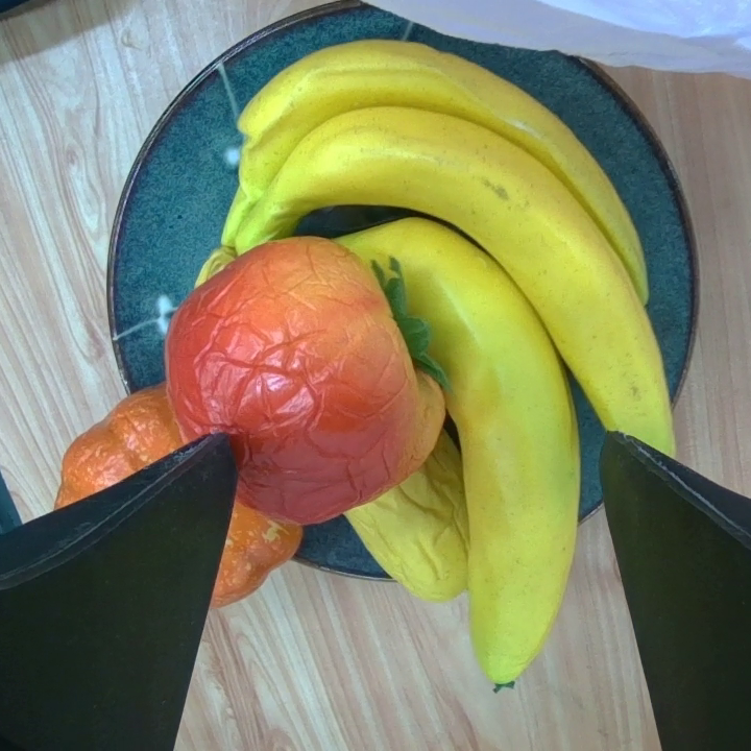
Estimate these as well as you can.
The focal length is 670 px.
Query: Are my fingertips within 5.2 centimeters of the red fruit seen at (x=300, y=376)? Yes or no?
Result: Yes.
